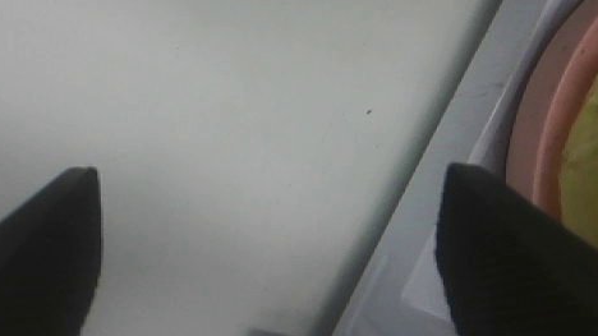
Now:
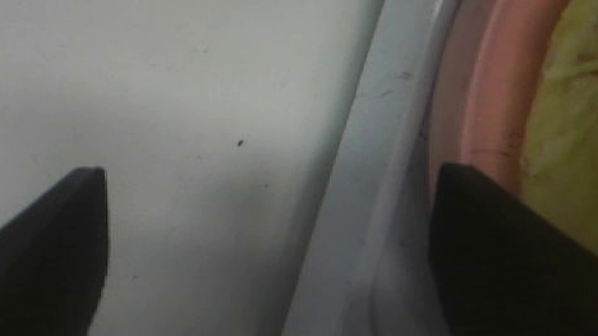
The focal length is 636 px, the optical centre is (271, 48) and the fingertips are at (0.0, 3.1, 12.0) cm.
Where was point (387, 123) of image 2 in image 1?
[480, 114]
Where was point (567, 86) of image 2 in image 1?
out of view
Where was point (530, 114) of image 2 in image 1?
[574, 123]
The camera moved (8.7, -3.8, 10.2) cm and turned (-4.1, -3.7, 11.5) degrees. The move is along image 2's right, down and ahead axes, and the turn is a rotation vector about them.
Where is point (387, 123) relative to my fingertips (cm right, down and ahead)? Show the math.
Match in image 1: (480, 114)
Lens distortion: small
With the camera's turn undone = (480, 114) rotated by (4.1, 3.7, -11.5) degrees = (530, 22)
Shift in x = 530 - 387 = 143 px
Pixels from centre = 530 - 271 = 259 px
Depth = (focal length * move right - pixels from centre * move ahead) / shift = (636 * 8.7 - 259 * 10.2) / 143 = (5533.2 - 2641.8) / 143 = 2891.4 / 143 = 20.2 cm
Right of the camera = (x - centre x) * depth / focal length = (387 - 271) * 20.2 / 636 = 3.7 cm
Down from the camera = (y - centre y) * depth / focal length = (123 - 48) * 20.2 / 636 = 2.4 cm
Offset = (right, down, depth) - fingertips = (3.7, 2.4, 20.2) - (0.0, 3.1, 12.0) = (3.7, -0.7, 8.2) cm
Is that point where the fingertips would close? no
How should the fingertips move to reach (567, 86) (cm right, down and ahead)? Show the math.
Match in image 1: out of view, so can't triangulate
Estimated depth: about 19.6 cm
Right of the camera = (x - centre x) * depth / focal length = (567 - 271) * 19.6 / 636 = 9.1 cm
Down from the camera = (y - centre y) * depth / focal length = (86 - 48) * 19.6 / 636 = 1.2 cm
Offset = (right, down, depth) - fingertips = (9.1, 1.2, 19.6) - (0.0, 3.1, 12.0) = (9.1, -1.9, 7.6) cm
Is that point where the fingertips would close? no
